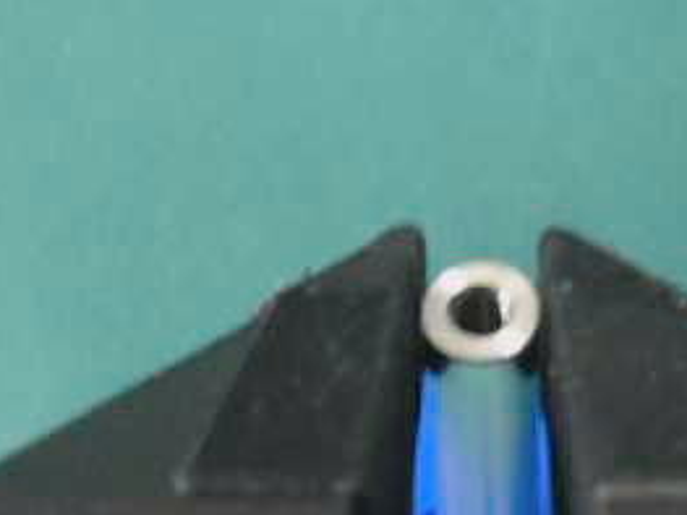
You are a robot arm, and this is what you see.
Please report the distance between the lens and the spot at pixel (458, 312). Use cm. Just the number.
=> 14.3
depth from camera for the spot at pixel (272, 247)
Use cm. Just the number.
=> 26.9
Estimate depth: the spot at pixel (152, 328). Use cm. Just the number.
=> 26.5
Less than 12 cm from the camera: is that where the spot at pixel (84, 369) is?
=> no
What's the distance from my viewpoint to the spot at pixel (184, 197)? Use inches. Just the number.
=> 10.8
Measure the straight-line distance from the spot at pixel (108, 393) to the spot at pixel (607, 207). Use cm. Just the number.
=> 8.2
